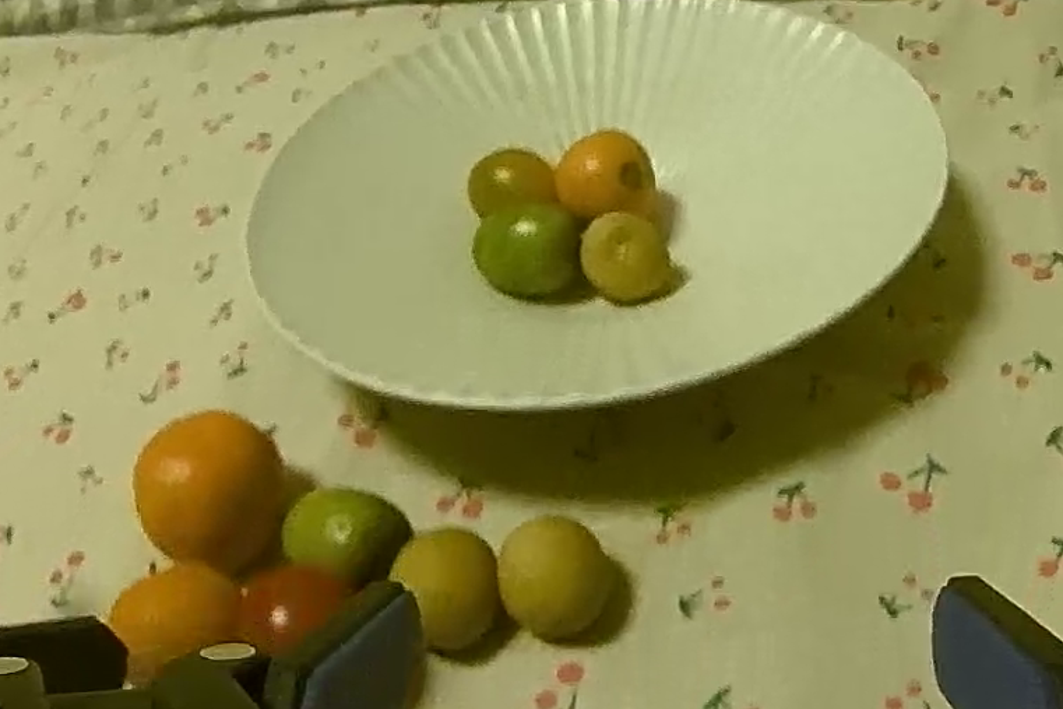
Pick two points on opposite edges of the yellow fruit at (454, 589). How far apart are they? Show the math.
True size ≈ 2.7 cm
Endpoints: (423, 534), (482, 637)
Size in the image = √((482 - 423)² + (637 - 534)²) = 119 px
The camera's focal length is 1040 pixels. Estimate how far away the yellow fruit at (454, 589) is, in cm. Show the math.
Depth = focal length · true size / size in the image = 1040 · 2.7 / 119 = 23.6 cm
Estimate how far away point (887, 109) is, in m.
0.317
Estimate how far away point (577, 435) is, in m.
0.278
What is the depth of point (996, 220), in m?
0.328
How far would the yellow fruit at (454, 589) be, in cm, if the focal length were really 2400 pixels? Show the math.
Depth = focal length · true size / size in the image = 2400 · 2.7 / 119 = 54.5 cm
